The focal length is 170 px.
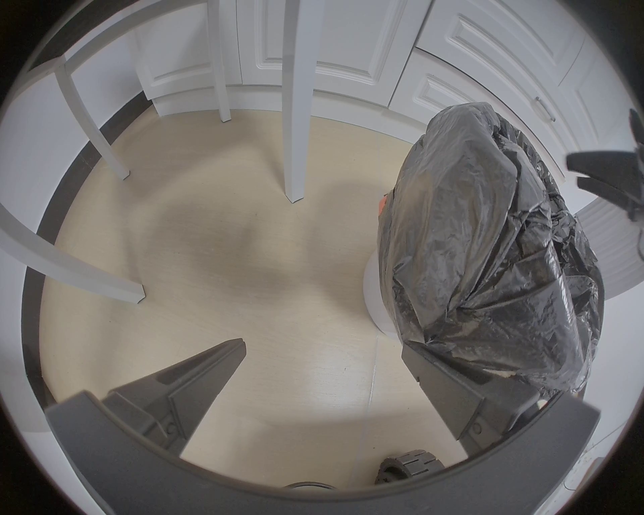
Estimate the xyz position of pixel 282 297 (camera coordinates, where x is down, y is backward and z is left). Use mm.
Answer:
(57, -246, 56)

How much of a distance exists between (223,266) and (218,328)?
0.306 ft

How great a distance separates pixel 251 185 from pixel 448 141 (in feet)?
1.034

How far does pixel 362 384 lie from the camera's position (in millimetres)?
218

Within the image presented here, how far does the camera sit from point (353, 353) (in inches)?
9.14

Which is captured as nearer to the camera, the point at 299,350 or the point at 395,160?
the point at 299,350

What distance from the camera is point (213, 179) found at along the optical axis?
0.974ft

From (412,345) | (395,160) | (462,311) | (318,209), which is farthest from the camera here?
(395,160)

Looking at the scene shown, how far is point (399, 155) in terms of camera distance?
1.334 ft

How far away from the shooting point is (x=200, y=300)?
225mm

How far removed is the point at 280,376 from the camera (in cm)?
20.9

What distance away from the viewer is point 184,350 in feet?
0.647

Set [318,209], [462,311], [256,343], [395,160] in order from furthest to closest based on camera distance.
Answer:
[395,160], [318,209], [256,343], [462,311]

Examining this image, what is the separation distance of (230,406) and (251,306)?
0.507 feet

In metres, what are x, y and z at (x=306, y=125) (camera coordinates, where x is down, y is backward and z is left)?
(-0.157, -0.176, 0.018)

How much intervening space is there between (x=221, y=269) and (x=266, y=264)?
7.1 cm

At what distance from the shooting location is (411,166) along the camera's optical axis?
0.337 ft

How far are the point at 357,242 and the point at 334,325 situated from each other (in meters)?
0.140

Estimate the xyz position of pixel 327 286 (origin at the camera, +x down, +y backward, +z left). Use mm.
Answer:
(43, -260, -10)

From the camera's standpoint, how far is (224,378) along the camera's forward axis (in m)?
0.069

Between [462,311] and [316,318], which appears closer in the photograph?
[462,311]

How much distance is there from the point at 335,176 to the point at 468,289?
1.099ft

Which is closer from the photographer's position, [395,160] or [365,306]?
[365,306]
